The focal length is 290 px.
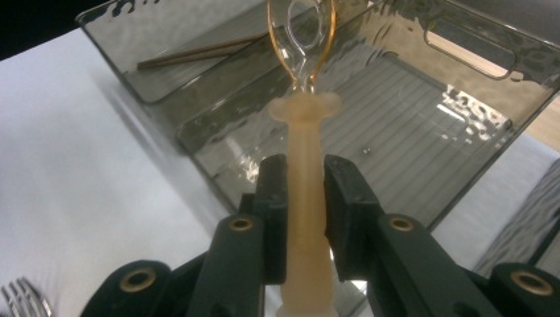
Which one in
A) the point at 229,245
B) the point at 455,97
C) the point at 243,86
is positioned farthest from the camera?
the point at 455,97

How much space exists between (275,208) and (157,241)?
0.647 ft

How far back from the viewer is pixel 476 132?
0.877 ft

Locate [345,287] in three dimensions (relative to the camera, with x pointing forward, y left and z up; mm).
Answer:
(204, -47, -92)

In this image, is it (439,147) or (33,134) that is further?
(33,134)

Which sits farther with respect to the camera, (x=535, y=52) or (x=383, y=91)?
(x=383, y=91)

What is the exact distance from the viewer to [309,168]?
84 millimetres

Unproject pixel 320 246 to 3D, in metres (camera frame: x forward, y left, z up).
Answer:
(0.079, -0.011, -0.024)

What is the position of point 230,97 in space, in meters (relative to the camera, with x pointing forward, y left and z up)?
(0.208, 0.036, 0.045)

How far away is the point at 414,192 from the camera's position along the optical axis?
0.240 metres

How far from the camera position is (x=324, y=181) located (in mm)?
87

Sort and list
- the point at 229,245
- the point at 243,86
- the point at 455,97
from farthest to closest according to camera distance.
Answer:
1. the point at 455,97
2. the point at 243,86
3. the point at 229,245

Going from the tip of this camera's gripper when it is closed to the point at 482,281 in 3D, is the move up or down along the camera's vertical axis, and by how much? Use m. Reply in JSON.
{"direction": "down", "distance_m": 0.019}

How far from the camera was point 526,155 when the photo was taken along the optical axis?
0.255 metres

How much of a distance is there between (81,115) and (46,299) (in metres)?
0.184

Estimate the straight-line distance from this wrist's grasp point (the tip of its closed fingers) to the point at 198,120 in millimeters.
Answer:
116

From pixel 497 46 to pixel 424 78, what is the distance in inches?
2.79

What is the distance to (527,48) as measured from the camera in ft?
0.746

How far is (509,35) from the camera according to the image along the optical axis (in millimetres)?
232

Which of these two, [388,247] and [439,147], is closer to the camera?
[388,247]

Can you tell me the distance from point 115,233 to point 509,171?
0.341 m

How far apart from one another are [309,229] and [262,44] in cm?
20.0

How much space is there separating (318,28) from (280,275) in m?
0.079

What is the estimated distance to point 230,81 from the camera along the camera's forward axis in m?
0.242

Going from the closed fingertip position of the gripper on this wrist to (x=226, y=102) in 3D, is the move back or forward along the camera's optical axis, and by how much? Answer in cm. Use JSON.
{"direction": "forward", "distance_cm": 9.7}

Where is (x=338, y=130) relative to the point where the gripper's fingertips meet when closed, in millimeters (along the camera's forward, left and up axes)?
(166, -48, 34)

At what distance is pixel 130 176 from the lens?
0.876ft
